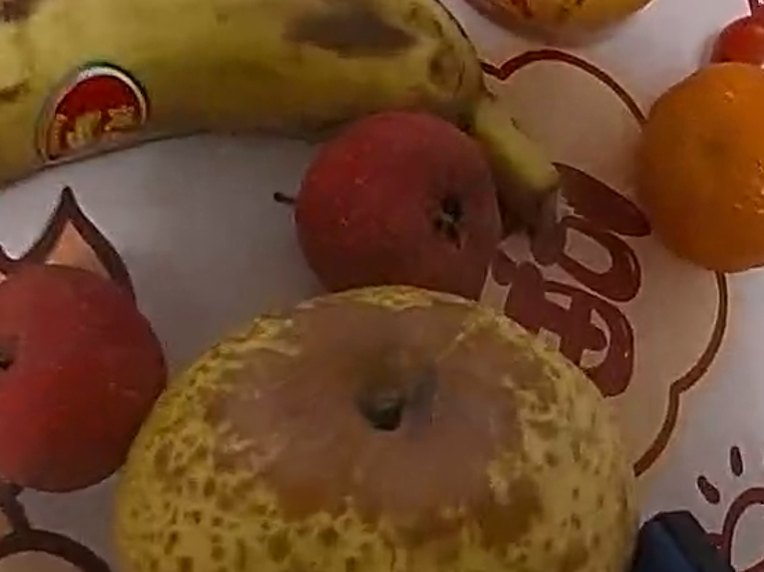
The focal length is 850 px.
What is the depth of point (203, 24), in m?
0.13
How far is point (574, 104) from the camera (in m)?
0.17
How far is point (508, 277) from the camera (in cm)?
16.0
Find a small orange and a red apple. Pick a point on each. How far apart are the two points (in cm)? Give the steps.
Small orange: pixel (738, 167), depth ≈ 13.8 cm
Red apple: pixel (401, 197), depth ≈ 13.0 cm
Difference in the image plane ≈ 6.5 cm
Depth difference = 13.8 - 13.0 = 0.8 cm
Distance = √(difference in the image plane² + depth difference²) = √(6.5² + 0.8²) = 6.5 cm
